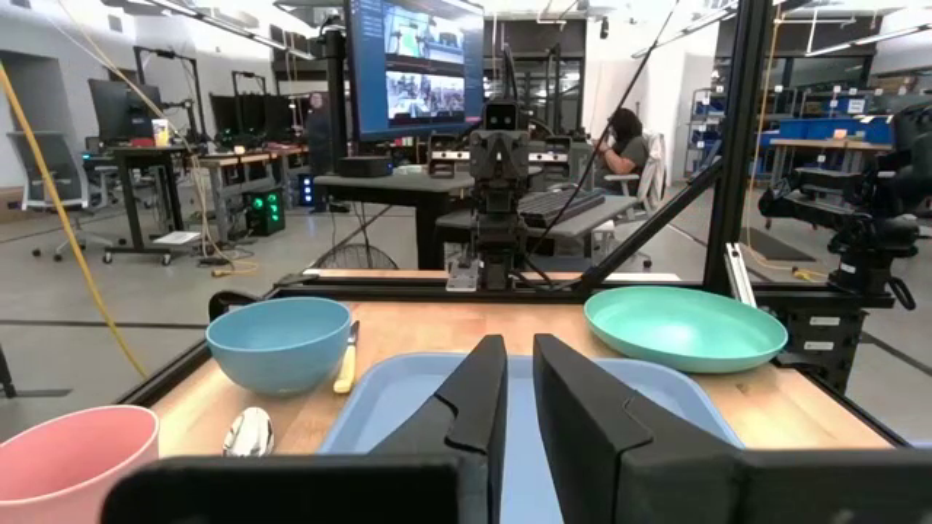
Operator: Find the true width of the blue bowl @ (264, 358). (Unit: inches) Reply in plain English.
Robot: The estimated width of the blue bowl @ (264, 358) is 5.2 in.
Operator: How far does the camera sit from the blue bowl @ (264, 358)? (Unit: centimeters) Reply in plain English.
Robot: The camera sees the blue bowl @ (264, 358) at a depth of 45.9 cm.
